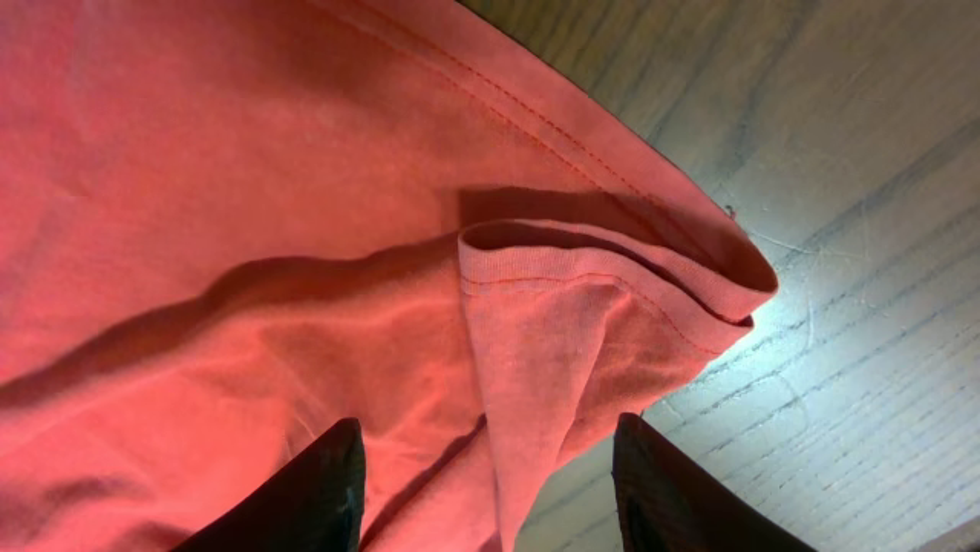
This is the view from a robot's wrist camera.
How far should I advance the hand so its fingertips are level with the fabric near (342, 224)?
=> 81 millimeters.
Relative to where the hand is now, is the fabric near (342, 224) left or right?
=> Left.
